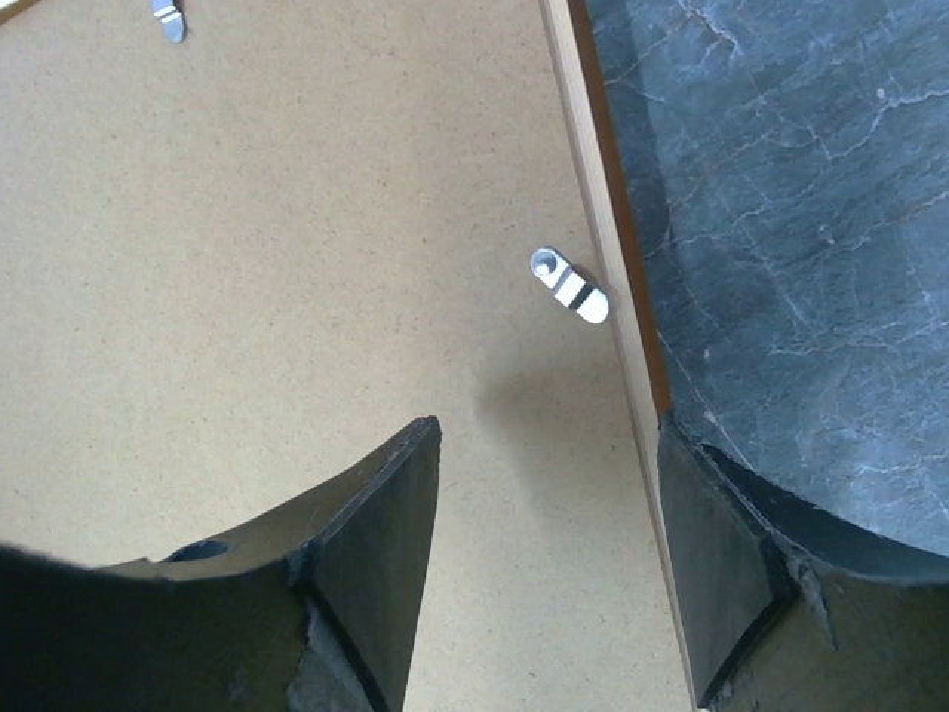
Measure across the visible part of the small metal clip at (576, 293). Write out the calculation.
Physical size ≈ 2.6 cm
Opposite edges: (534, 255), (606, 319)
Size in the image = √((606 - 534)² + (319 - 255)²) = 96 px
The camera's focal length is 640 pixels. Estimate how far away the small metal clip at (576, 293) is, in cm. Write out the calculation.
Distance from the camera = focal length · physical size / size in the image = 640 · 2.6 / 96 = 17.3 cm
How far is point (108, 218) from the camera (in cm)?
21.3
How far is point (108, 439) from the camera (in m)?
0.233
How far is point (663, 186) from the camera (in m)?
0.163
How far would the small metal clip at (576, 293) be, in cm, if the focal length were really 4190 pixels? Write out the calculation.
Distance from the camera = focal length · physical size / size in the image = 4190 · 2.6 / 96 = 113.5 cm
